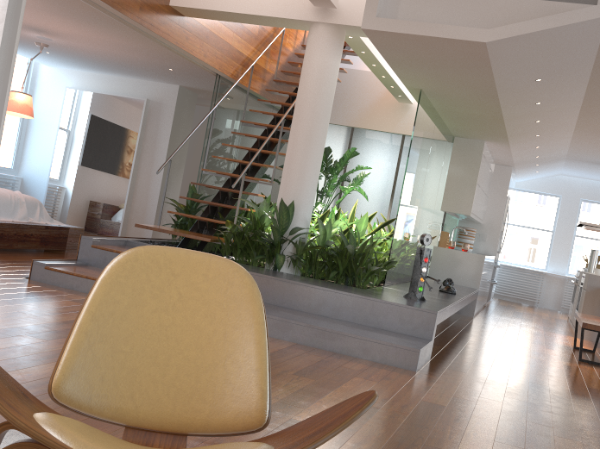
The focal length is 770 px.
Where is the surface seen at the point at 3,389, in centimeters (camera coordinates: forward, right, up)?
(160, -62, -34)

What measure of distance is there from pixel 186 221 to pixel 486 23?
12.5ft

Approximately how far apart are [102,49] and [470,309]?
554 cm

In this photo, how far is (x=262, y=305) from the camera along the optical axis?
6.98ft

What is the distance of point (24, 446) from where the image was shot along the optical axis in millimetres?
1562

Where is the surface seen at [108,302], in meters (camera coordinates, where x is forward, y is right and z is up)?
(2.04, -0.51, -0.21)

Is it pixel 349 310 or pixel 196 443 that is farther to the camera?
pixel 349 310

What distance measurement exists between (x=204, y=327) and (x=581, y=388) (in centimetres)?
442

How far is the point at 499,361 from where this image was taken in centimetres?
630

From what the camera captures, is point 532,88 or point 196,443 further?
point 532,88

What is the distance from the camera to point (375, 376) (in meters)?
4.70

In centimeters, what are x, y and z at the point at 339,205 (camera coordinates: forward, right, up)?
(1108, 58, 27)

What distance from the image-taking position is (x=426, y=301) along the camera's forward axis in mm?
6378

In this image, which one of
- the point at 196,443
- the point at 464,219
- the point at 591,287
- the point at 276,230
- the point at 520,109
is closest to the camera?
the point at 196,443

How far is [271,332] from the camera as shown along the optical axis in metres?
5.42

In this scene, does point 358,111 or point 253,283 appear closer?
point 253,283

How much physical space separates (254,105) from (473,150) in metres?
2.89

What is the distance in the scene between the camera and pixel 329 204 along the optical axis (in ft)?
32.9

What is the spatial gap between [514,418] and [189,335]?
107 inches

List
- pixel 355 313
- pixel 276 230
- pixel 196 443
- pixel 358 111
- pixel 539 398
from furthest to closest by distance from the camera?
1. pixel 358 111
2. pixel 276 230
3. pixel 355 313
4. pixel 539 398
5. pixel 196 443

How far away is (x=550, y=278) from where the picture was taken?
566 inches

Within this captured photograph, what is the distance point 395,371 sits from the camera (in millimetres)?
4971

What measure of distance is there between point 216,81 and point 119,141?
8.66 ft
